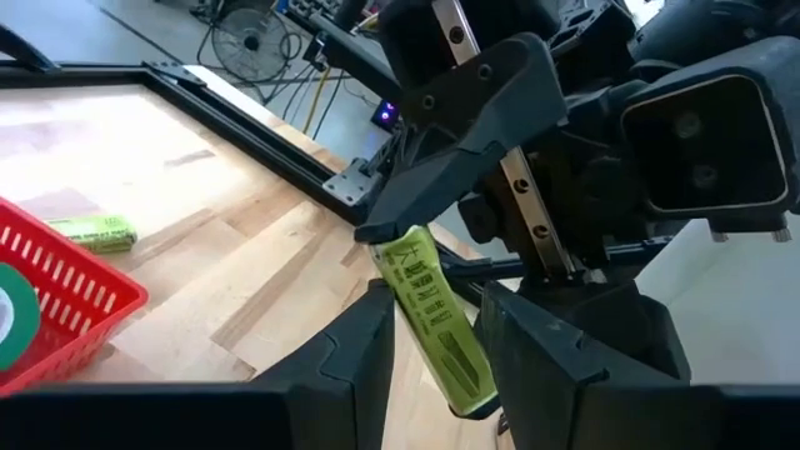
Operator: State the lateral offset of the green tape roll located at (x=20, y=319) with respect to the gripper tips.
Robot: Estimate: 18.8 cm to the left.
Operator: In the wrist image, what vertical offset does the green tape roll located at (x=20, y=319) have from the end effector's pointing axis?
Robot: 4.7 cm down relative to the gripper axis.
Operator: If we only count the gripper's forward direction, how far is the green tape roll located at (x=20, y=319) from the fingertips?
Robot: Roughly 6.3 cm ahead of the tips.
